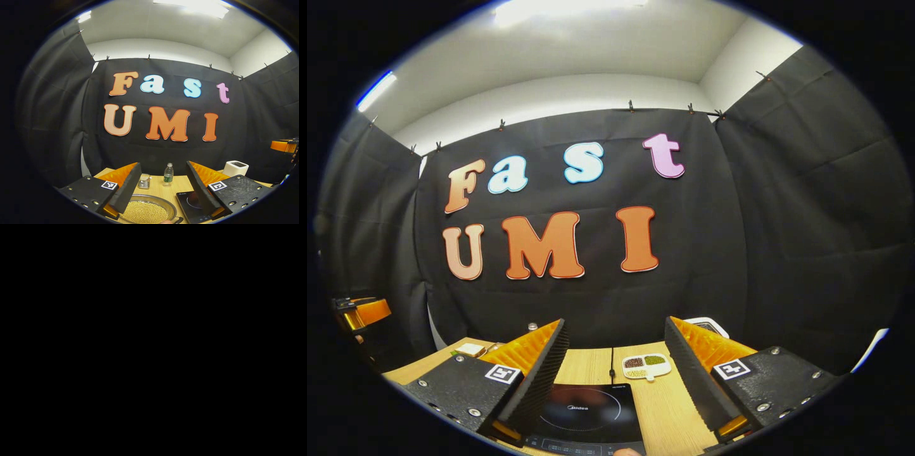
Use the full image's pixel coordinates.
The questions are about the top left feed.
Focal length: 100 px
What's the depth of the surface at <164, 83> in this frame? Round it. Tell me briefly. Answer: Roughly 87 centimetres from the viewpoint.
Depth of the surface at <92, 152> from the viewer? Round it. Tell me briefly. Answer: 82 centimetres from the camera.
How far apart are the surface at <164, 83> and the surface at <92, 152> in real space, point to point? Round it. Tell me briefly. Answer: Roughly 106 centimetres.
